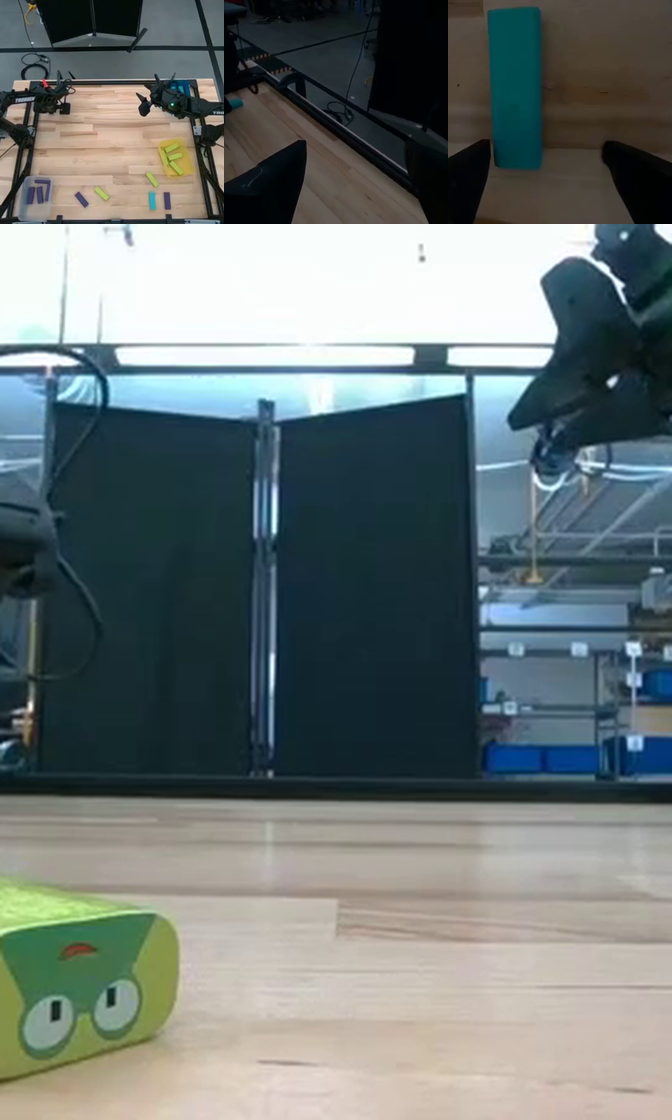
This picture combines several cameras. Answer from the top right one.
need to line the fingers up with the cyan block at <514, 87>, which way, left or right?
left
